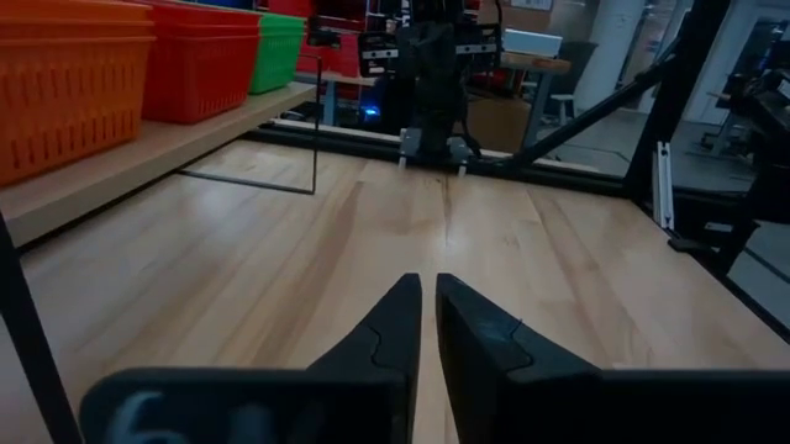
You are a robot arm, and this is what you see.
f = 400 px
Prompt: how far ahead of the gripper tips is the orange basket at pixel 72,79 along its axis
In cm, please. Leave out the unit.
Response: 9.1

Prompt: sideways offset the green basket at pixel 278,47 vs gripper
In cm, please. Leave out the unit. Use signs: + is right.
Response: -13.1

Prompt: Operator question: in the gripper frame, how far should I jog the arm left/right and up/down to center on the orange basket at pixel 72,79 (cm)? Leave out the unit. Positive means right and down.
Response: (-15.6, -5.6)

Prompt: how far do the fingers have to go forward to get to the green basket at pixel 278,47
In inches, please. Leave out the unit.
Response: 13.3

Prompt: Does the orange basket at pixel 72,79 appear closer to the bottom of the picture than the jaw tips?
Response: no

